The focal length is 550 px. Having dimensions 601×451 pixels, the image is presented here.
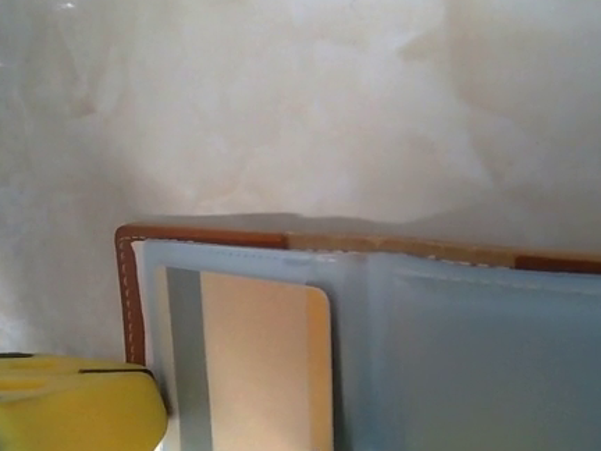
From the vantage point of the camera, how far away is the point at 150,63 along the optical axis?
0.409ft

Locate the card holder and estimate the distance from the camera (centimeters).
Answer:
(559, 394), 7.0 centimeters

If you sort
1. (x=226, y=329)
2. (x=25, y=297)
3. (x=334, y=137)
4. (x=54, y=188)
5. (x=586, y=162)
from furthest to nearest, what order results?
(x=25, y=297), (x=54, y=188), (x=226, y=329), (x=334, y=137), (x=586, y=162)

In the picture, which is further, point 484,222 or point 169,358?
point 169,358

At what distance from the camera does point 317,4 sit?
0.094 metres

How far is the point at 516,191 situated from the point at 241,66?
5.8cm

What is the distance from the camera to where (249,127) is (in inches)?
4.27

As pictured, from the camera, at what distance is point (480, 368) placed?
7.8 centimetres

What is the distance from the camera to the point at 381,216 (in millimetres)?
92

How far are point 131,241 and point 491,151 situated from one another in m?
0.093

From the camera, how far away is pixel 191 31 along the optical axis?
11.5 centimetres

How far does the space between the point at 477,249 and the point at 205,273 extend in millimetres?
63

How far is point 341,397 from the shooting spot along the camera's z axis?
0.313ft

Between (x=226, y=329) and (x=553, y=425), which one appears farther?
(x=226, y=329)

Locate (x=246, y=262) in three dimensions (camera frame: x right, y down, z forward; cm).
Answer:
(-1.1, 0.8, 11.2)

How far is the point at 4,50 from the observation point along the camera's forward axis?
0.166 metres

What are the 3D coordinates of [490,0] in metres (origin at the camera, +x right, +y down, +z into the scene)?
(0.026, -0.031, 0.076)

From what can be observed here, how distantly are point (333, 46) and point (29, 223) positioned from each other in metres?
0.123
